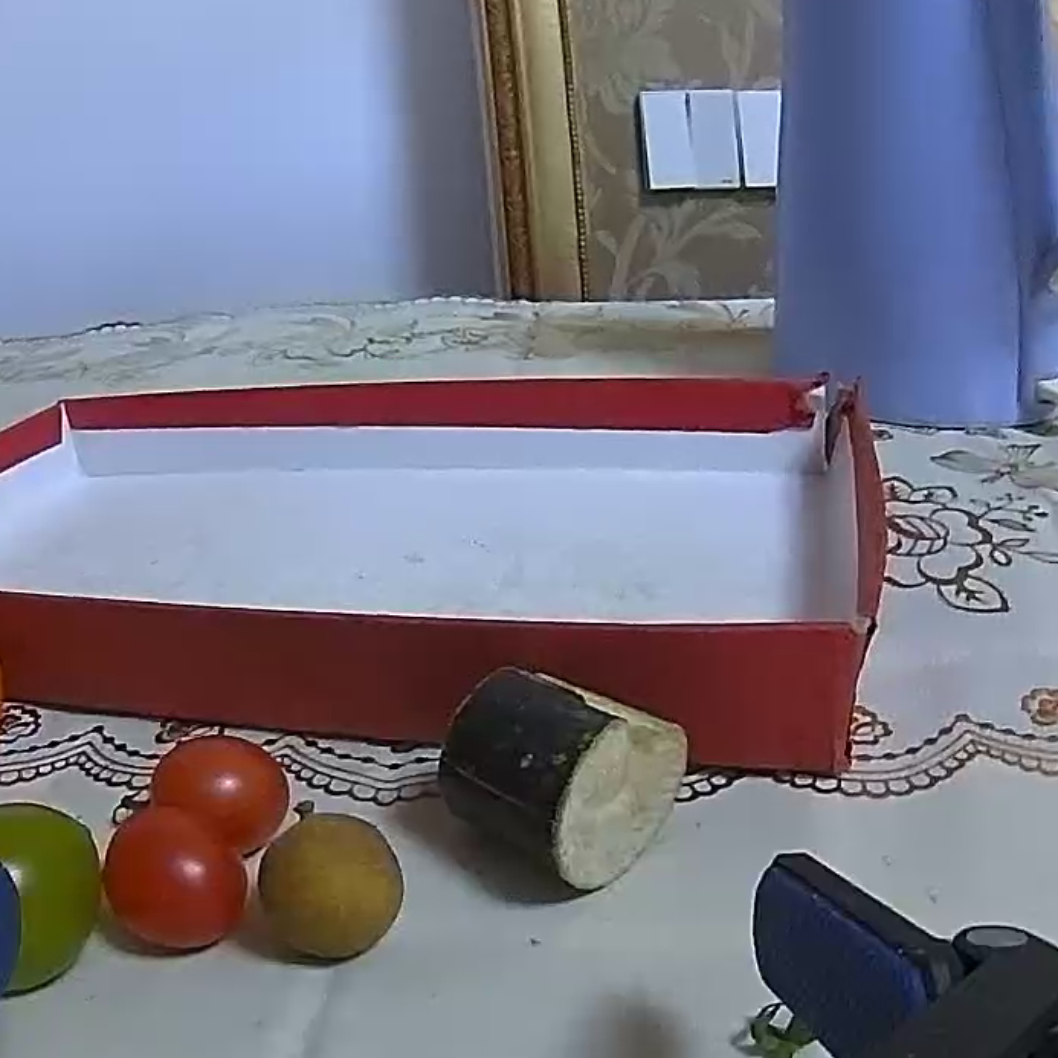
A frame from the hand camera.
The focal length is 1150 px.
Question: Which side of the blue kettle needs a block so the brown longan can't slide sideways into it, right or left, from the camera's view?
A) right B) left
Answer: B

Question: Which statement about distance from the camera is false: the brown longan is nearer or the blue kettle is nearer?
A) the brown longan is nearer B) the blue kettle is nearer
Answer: B

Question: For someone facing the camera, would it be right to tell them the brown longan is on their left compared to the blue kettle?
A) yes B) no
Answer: B

